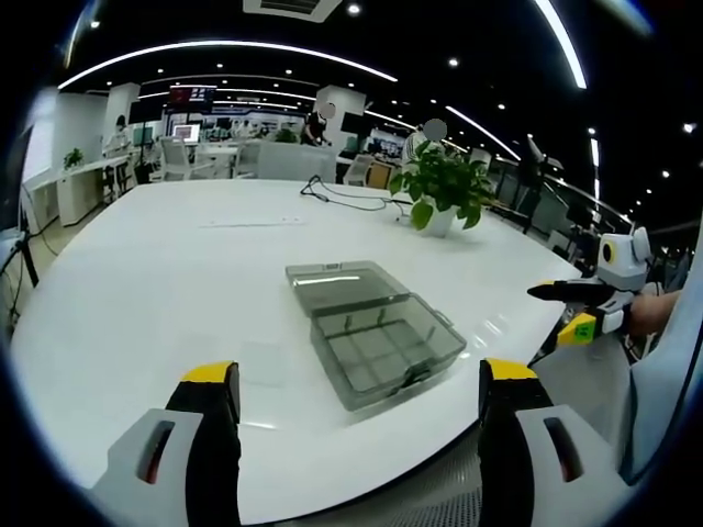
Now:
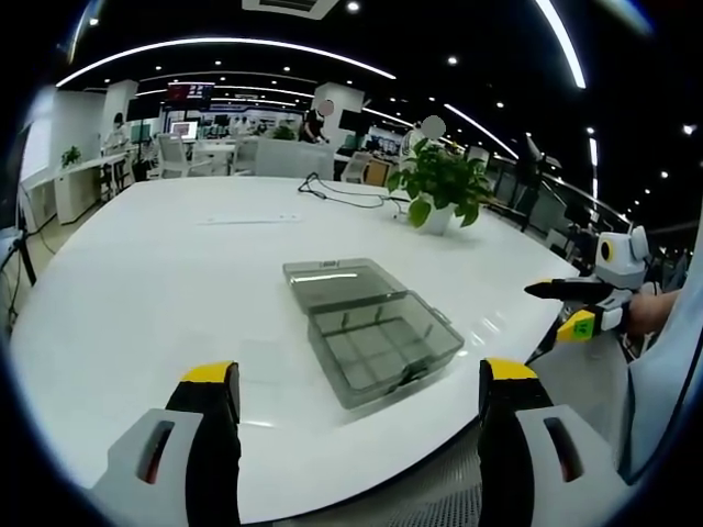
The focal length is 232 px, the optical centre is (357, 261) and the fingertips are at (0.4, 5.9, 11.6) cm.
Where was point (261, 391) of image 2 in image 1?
[262, 392]
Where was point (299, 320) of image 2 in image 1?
[301, 322]
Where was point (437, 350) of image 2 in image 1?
[440, 352]
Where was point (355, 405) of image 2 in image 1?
[358, 407]
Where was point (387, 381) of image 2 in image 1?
[389, 383]
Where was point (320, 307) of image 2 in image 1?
[323, 310]
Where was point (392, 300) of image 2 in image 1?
[395, 302]
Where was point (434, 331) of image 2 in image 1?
[436, 333]
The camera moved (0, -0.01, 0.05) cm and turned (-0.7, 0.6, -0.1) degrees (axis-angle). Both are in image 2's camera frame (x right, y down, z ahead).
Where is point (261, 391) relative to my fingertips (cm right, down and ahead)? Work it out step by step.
Same point in image 1: (262, 392)
Lens distortion: too large to triangulate
Estimated depth ≈ 19.3 cm
Right of the camera ≈ -9.7 cm
Down from the camera ≈ 13.1 cm
Offset = (right, down, depth) - fingertips = (-9.7, 13.1, 19.3) - (0.4, 5.9, 11.6) = (-10.1, 7.2, 7.7) cm
Between the fingers? no
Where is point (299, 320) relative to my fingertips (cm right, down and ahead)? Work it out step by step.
Same point in image 1: (301, 322)
Lens distortion: small
Without the rotation = (301, 322) rotated by (0.7, -0.6, 0.1) degrees = (298, 319)
Parallax in x = 298 - 299 = -1 px, too small to triangulate
Estimated depth ≈ 29.8 cm
Right of the camera ≈ -7.8 cm
Down from the camera ≈ 7.8 cm
Offset = (right, down, depth) - fingertips = (-7.8, 7.8, 29.8) - (0.4, 5.9, 11.6) = (-8.2, 1.9, 18.2) cm
Between the fingers? no
